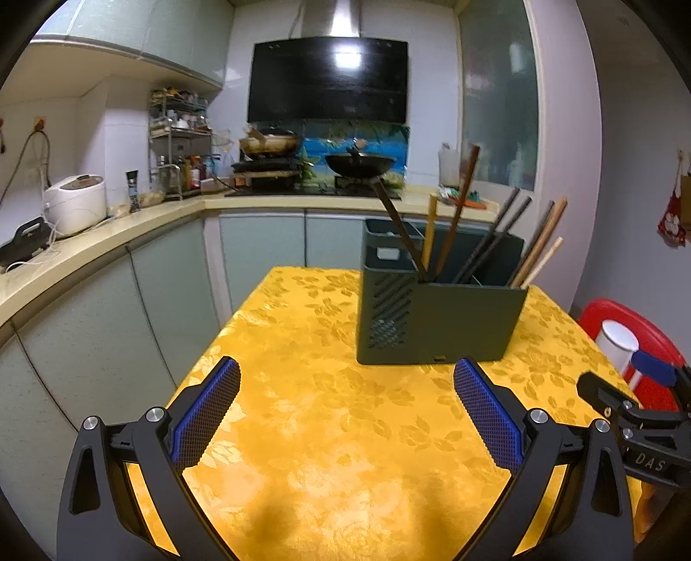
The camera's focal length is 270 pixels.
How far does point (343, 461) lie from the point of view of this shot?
19.5cm.
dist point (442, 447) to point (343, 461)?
9.4cm.
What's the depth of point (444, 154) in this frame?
125.1cm.
